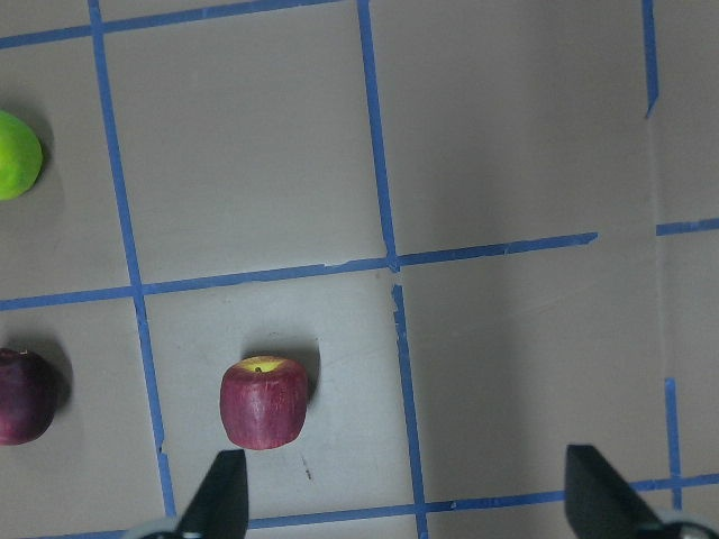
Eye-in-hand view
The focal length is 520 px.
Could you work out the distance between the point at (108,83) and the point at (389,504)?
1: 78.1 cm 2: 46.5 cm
2
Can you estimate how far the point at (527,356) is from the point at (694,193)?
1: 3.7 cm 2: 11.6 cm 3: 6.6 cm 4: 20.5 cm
4
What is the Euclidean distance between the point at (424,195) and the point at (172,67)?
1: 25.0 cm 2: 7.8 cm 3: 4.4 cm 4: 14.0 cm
1
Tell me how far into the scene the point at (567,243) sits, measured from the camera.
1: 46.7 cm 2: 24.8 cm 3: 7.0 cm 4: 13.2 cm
1
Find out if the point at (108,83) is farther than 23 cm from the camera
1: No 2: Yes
2
